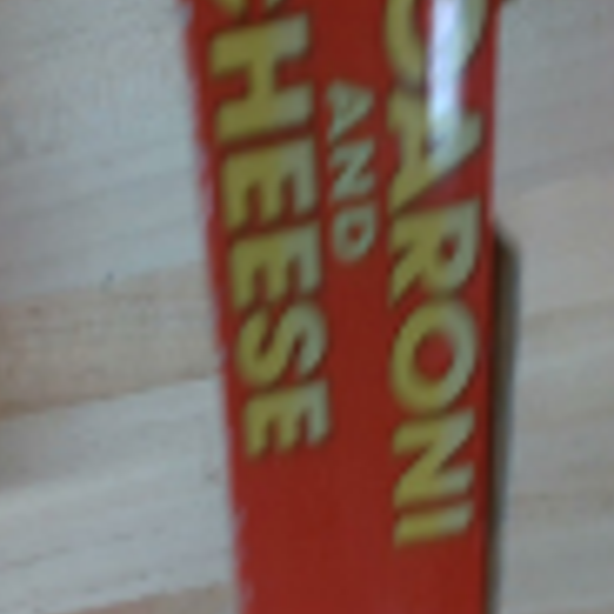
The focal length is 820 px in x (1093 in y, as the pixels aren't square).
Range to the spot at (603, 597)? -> Depth: 35.1 centimeters.
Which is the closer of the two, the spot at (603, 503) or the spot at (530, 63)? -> The nearer one is the spot at (530, 63).
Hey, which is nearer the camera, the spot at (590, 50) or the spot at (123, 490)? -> The spot at (590, 50).
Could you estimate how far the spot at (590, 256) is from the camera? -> Depth: 29.0 centimeters.
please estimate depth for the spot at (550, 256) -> Its depth is about 29.0 centimeters.
